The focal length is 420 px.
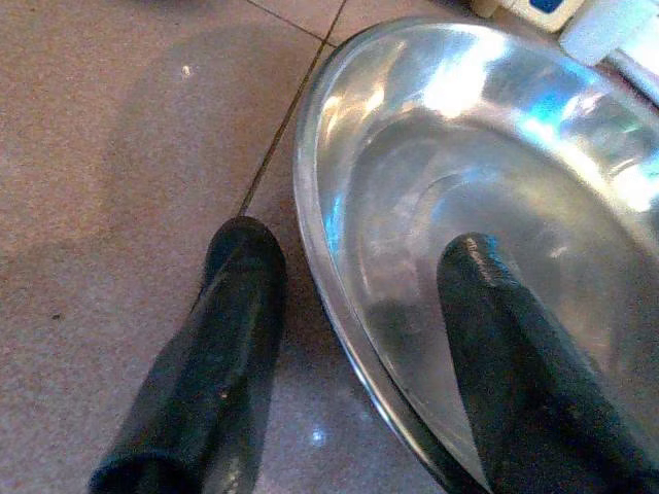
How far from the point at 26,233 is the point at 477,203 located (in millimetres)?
138

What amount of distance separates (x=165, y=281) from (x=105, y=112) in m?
0.06

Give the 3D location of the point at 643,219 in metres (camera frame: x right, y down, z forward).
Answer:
(0.128, -0.012, 0.169)

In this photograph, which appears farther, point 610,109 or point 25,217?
point 610,109

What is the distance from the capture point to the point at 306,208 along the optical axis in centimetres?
9.7

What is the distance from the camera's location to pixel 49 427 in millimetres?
80

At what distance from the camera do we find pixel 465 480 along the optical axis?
0.07 metres

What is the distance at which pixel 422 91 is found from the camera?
159 mm

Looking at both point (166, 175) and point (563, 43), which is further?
point (563, 43)

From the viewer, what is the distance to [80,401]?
0.08 m

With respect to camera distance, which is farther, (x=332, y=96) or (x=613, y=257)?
(x=613, y=257)

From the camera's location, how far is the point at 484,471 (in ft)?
0.22

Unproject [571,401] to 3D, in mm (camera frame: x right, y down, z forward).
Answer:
(32, 21, 55)

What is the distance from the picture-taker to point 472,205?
15.2 cm

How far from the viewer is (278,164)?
135 millimetres

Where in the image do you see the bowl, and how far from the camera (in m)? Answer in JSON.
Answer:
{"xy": [493, 165], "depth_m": 0.166}

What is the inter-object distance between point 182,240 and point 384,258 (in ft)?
0.19

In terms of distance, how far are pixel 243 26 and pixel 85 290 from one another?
12.9 centimetres
